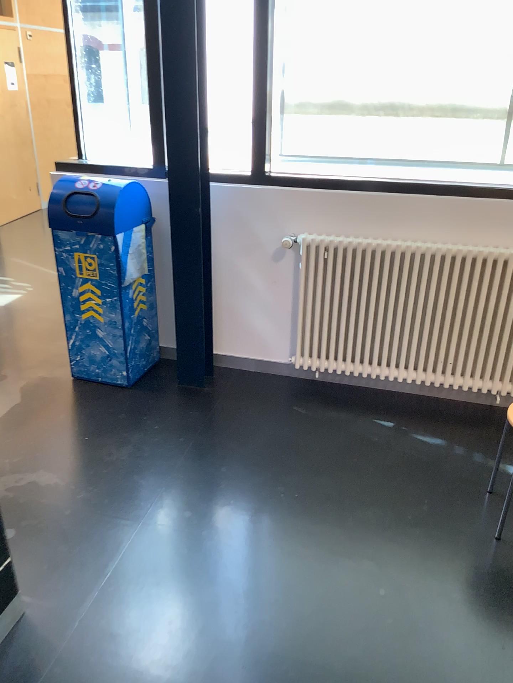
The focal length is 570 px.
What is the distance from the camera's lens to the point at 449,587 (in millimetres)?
1920

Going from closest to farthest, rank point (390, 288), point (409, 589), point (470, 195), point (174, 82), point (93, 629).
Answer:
1. point (93, 629)
2. point (409, 589)
3. point (174, 82)
4. point (470, 195)
5. point (390, 288)

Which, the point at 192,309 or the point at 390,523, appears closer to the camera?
the point at 390,523

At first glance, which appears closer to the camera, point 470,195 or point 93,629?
point 93,629

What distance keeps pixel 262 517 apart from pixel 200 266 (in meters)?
1.27

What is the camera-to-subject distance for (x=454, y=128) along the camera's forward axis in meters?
2.71

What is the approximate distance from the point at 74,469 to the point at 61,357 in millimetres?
1106

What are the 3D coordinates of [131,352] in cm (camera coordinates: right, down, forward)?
(-69, 10, 315)

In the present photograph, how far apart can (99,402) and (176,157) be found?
130 cm

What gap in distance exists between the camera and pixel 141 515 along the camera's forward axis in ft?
7.21

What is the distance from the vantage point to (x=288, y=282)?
9.93 feet

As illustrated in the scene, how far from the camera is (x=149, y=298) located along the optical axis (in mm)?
3178

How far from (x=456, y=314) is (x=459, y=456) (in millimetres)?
690

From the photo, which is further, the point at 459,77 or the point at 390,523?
the point at 459,77

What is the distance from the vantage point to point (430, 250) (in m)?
2.75

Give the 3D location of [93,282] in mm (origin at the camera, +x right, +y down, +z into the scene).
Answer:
(-818, -259, 2873)

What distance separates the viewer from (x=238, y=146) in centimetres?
289

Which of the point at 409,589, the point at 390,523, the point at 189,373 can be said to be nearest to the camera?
the point at 409,589

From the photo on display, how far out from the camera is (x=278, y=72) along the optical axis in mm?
2801

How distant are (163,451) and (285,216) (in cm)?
131

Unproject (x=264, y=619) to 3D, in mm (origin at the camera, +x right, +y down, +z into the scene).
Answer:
(29, 896, 1786)

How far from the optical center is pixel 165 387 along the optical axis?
3111 millimetres

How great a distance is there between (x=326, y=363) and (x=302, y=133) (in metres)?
1.21
